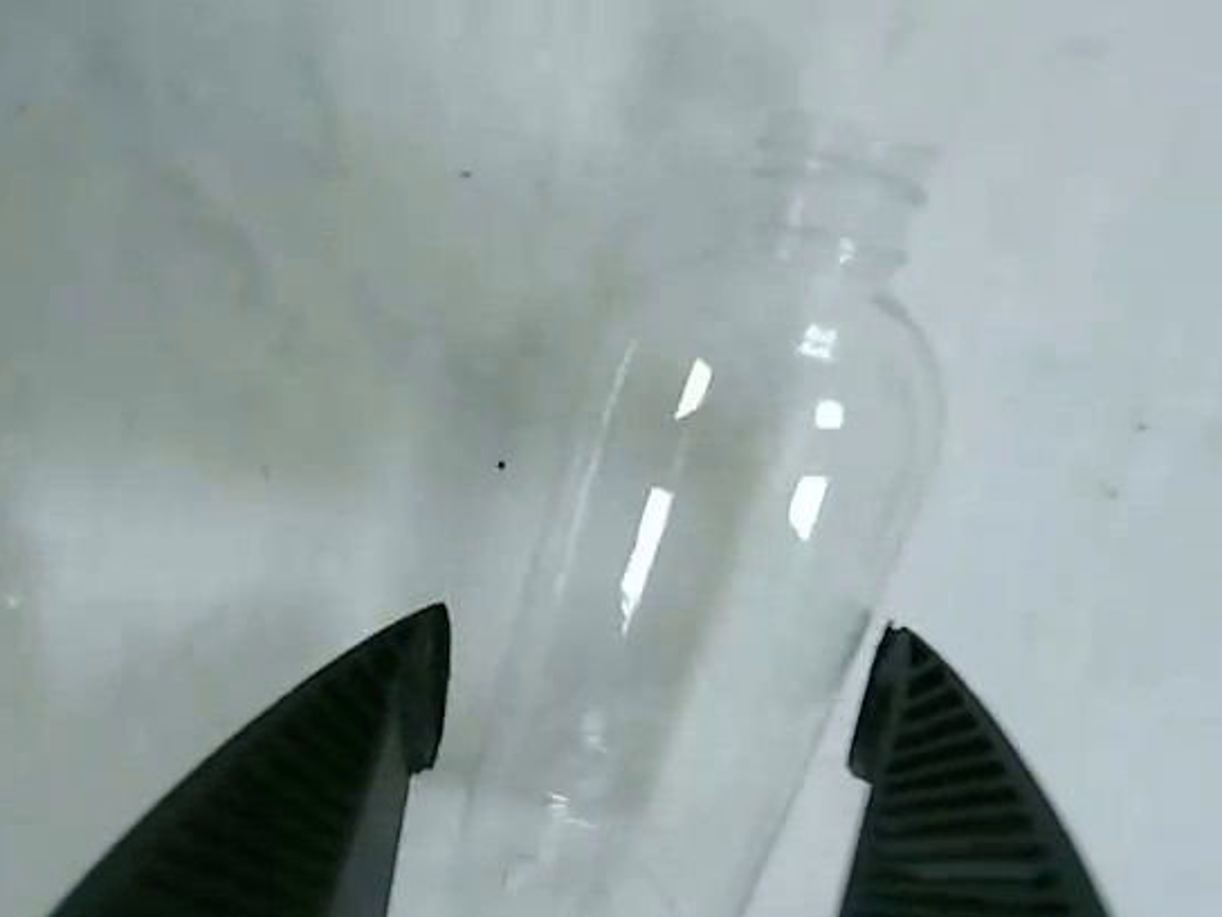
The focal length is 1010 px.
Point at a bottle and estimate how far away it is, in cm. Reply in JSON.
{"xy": [753, 457], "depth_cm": 14.9}
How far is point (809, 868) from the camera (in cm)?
18.0
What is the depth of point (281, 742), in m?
0.108
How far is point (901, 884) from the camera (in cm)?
8.9
